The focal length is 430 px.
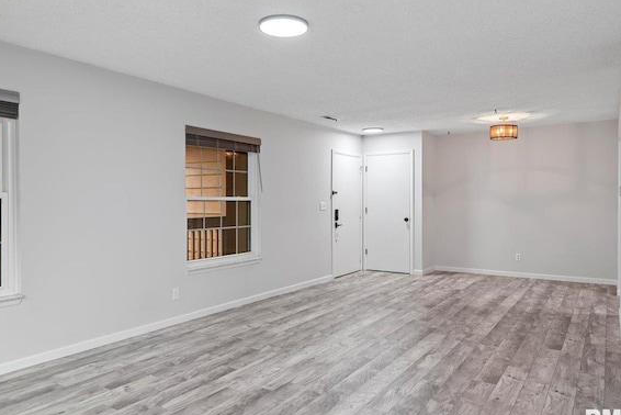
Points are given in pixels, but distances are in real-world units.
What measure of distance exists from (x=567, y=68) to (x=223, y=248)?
4155mm

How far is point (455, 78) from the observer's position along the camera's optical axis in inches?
165

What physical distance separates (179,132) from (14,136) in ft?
5.13

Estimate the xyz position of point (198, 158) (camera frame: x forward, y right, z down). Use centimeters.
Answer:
(516, -132, -58)

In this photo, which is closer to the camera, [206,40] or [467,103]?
[206,40]

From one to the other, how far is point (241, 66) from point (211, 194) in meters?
1.85

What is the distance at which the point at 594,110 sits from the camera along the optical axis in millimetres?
5679

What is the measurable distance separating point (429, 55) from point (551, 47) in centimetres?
92

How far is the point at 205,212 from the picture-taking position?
17.2ft

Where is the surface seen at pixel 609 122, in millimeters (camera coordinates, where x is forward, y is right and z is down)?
(6484, 4562, -1297)

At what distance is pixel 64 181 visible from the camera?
3.73 meters

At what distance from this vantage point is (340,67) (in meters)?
3.90

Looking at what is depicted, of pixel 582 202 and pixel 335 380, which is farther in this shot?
pixel 582 202

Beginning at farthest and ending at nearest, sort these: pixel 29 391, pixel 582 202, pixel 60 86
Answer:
pixel 582 202, pixel 60 86, pixel 29 391

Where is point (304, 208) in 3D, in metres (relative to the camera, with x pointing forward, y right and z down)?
(6.55, -0.09, 0.01)

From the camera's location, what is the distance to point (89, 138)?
12.8ft

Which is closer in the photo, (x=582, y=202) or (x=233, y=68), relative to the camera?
(x=233, y=68)

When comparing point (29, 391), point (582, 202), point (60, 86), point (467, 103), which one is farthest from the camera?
point (582, 202)

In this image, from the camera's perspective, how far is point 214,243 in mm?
5334

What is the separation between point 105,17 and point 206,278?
9.78 ft

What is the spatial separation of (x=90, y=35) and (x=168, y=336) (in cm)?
271

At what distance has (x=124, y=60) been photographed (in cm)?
379

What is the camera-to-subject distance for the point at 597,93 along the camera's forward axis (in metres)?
4.76
